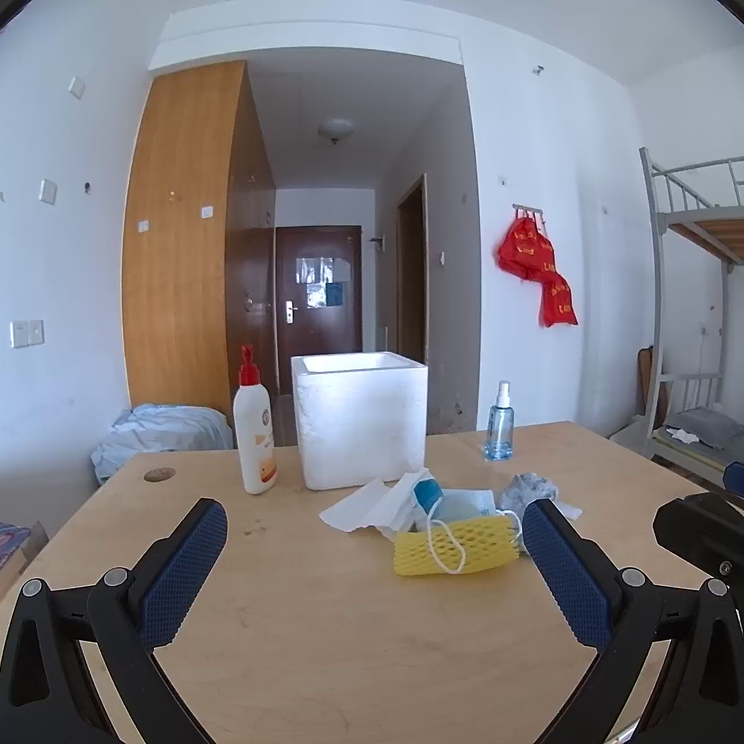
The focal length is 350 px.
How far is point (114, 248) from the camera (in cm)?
127.1
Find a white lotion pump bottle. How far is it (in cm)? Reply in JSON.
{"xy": [252, 414], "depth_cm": 42.8}
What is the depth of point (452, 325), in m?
2.049
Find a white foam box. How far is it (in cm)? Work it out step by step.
Position in the image: (360, 406)
Edges: (296, 424), (426, 416)
Size in pixels = sqrt((426 - 296)^2 + (424 - 416)^2) = 130 px
Actual size: about 17.2 cm
Depth = focal length * actual size / size in pixels = 350 * 17.2 / 130 = 46.3 cm
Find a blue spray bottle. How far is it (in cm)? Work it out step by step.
Position in the image: (497, 448)
Edges: (497, 460), (501, 381)
Size in pixels = sqrt((501 - 497)^2 + (460 - 381)^2) = 79 px
Actual size: about 12.8 cm
Depth = focal length * actual size / size in pixels = 350 * 12.8 / 79 = 56.7 cm
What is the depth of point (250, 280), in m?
2.289
